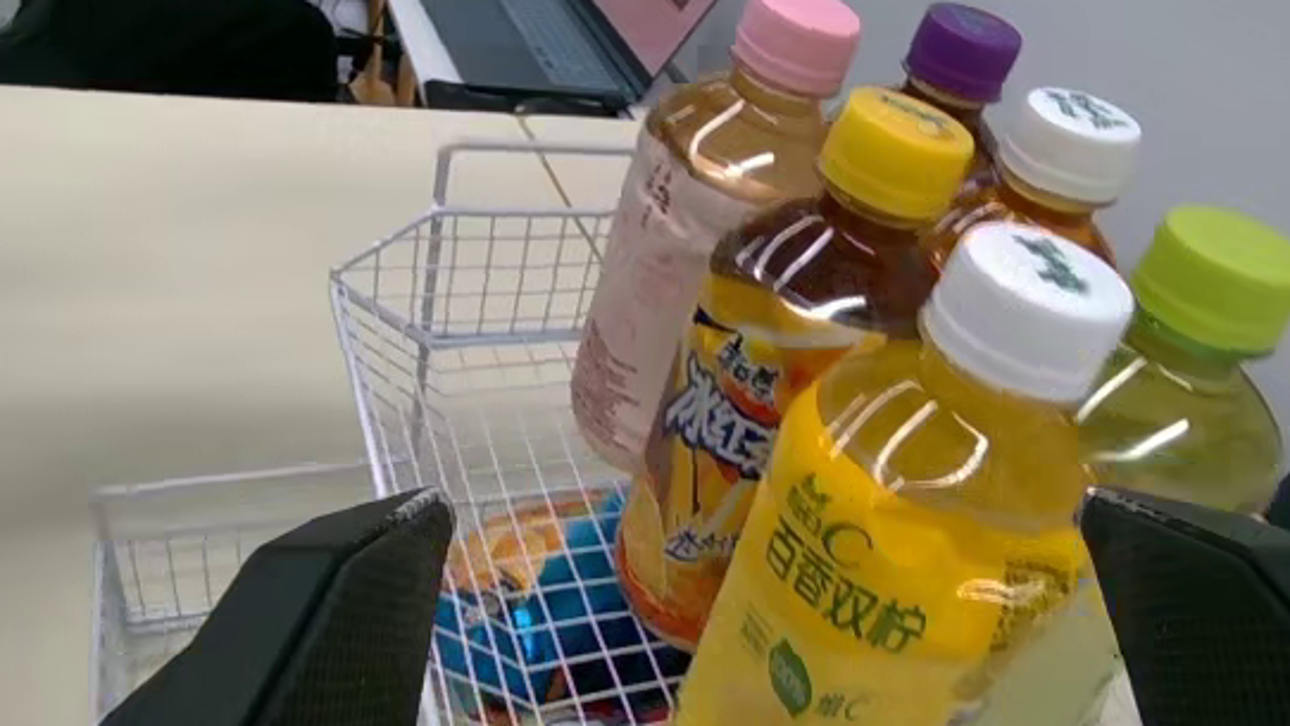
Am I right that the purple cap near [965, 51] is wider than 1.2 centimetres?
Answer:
Yes
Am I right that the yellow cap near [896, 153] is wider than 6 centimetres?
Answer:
No
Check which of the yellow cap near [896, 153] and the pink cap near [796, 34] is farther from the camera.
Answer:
The pink cap
